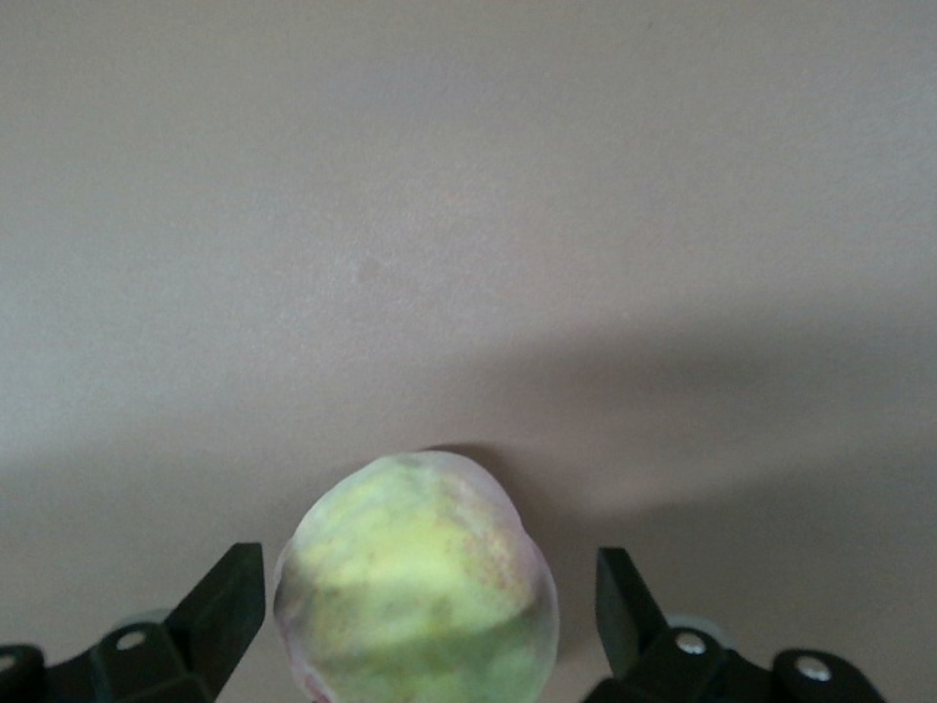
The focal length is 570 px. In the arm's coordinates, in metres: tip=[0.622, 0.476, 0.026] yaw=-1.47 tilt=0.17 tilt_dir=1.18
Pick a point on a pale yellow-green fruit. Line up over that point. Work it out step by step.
Pale yellow-green fruit: at (417, 588)
Where the gripper would land: (434, 560)
Gap right in the picture ≈ 0.004 m
Gap up in the picture ≈ 0.007 m, after correcting for the viewing angle (in raw pixels, the point is below the landing spot)
Picture right, in the arm's axes = (cos(yaw), sin(yaw)) = (cos(-1.47), sin(-1.47)) = (0.101, -0.995)
Picture up, in the arm's axes = (-sin(yaw), cos(yaw)) = (0.995, 0.101)
Move = gap right * picture right + gap up * picture up = 0.004 * (0.101, -0.995) + 0.007 * (0.995, 0.101) = (0.007, -0.003) m
Goal = tip + move = (0.622, 0.476) + (0.007, -0.003) = (0.629, 0.473) m
Length of the move = sqrt(0.007^2 + (-0.003)^2) = 0.008 m
Already lined up (within 0.02 m)? 0.008 < 0.02, so yes
